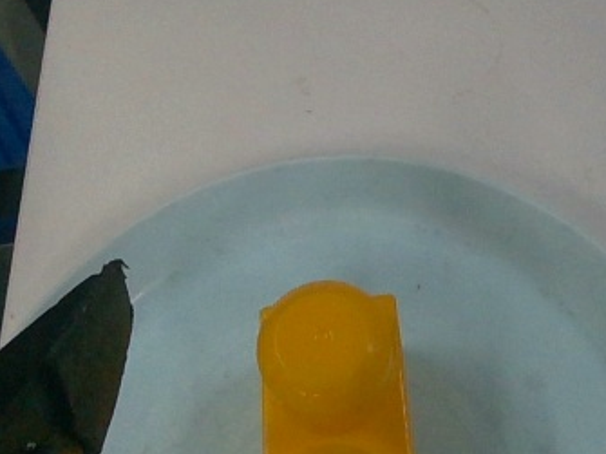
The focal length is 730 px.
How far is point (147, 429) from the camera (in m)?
0.19
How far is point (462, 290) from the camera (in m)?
0.20
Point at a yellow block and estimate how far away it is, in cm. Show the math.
Location: (331, 422)
Opposite edges: (263, 417), (409, 417)
Apparent size = 409 - 263 = 146 px
Physical size ≈ 2.9 cm
Depth = focal length × physical size / apparent size = 730 × 2.9 / 146 = 14.5 cm
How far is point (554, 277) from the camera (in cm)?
19.8
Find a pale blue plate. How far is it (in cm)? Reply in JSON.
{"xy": [529, 302], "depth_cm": 19.9}
